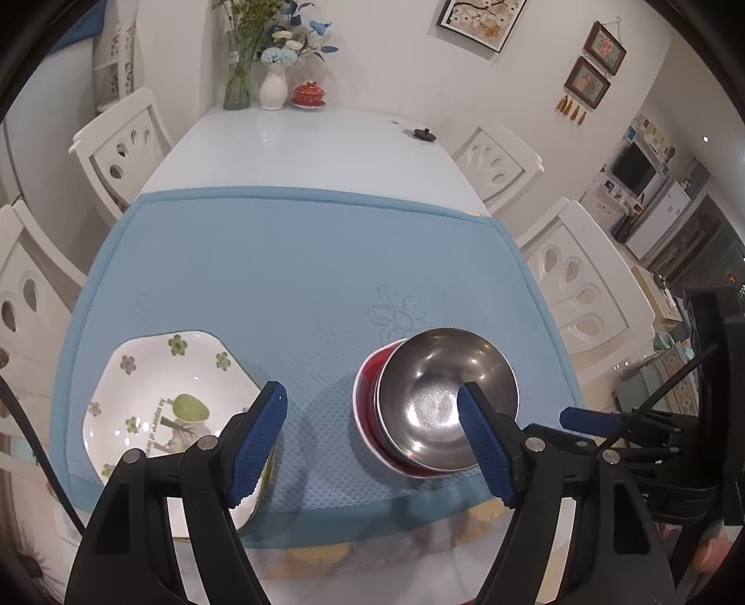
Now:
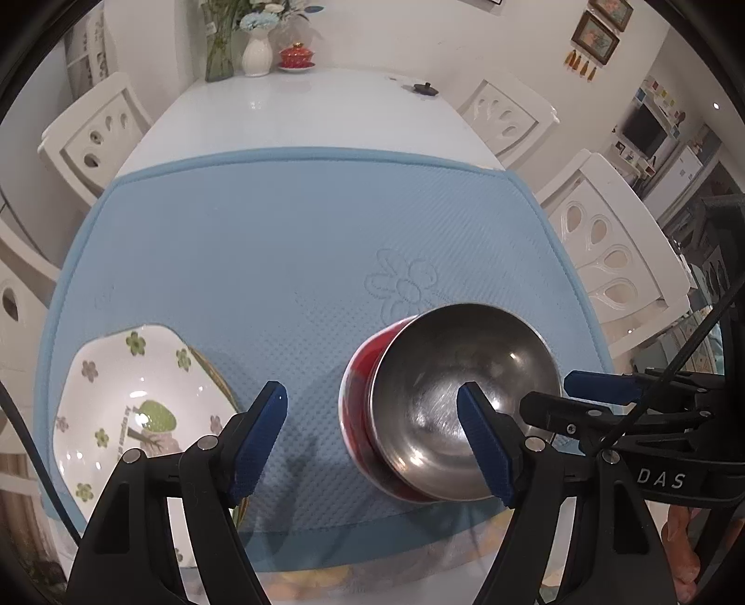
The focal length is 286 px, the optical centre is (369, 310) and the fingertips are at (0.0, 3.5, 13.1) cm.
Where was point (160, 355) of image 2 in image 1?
[200, 356]
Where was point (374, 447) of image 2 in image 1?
[378, 439]
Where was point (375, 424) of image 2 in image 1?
[383, 418]
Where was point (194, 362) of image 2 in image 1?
[233, 364]
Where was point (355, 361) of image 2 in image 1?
[363, 369]
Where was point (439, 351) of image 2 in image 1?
[430, 365]
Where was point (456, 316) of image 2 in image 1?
[444, 338]
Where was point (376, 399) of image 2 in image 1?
[382, 399]
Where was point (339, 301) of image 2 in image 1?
[346, 326]
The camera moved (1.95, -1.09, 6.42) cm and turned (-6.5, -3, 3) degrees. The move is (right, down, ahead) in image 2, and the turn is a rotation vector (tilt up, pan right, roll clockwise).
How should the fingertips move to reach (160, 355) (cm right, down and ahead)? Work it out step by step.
Same point in image 1: (200, 356)
Lens distortion: too large to triangulate
Depth ≈ 17.5 cm
Right of the camera ≈ -16.1 cm
Down from the camera ≈ 3.5 cm
Offset = (right, down, depth) - fingertips = (-16.1, 3.5, 17.5) - (0.0, 3.5, 13.1) = (-16.1, 0.0, 4.4) cm
Between the fingers? no
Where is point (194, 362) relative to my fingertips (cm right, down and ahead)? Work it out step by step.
Same point in image 1: (233, 364)
Lens distortion: too large to triangulate
Depth ≈ 17.2 cm
Right of the camera ≈ -12.3 cm
Down from the camera ≈ 3.7 cm
Offset = (right, down, depth) - fingertips = (-12.3, 3.7, 17.2) - (0.0, 3.5, 13.1) = (-12.3, 0.2, 4.1) cm
Between the fingers? no
